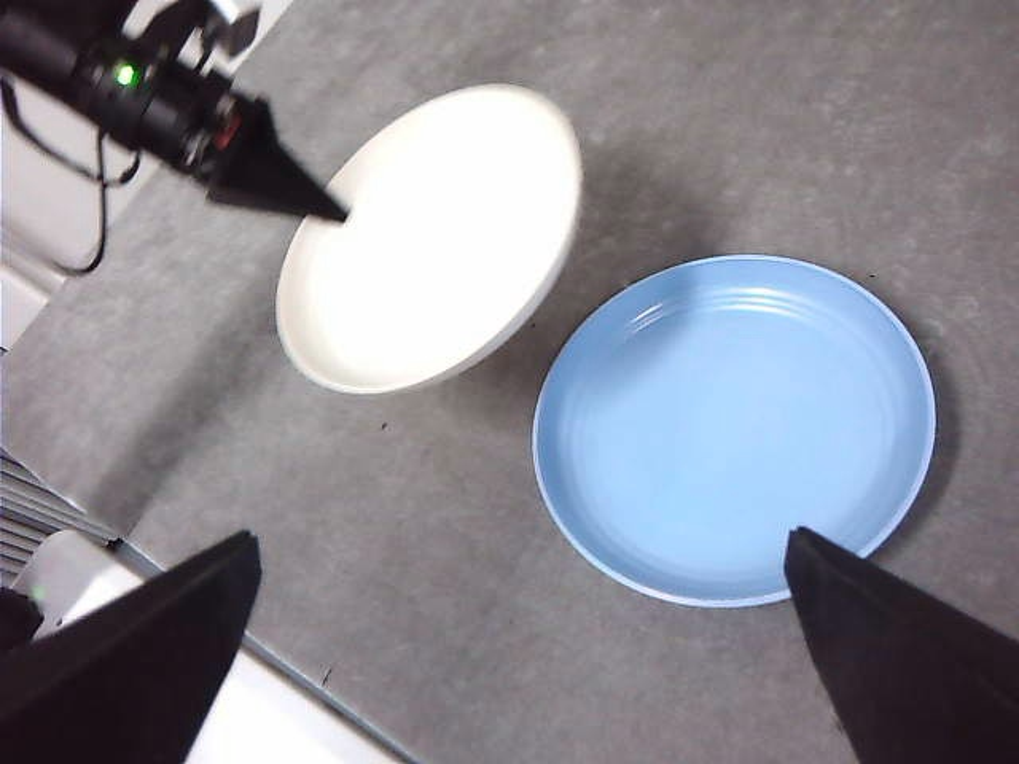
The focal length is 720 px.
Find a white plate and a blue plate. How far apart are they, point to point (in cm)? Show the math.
White plate: pixel (430, 239), depth ≈ 40.8 cm
Blue plate: pixel (733, 424), depth ≈ 38.4 cm
Offset across the image ≈ 19.5 cm
Depth offset = 40.8 - 38.4 = 2.4 cm
Total distance = √(offset across the image² + depth offset²) = √(19.5² + 2.4²) = 19.6 cm
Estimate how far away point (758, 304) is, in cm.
40.7
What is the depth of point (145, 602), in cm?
9.5
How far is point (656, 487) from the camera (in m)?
0.382
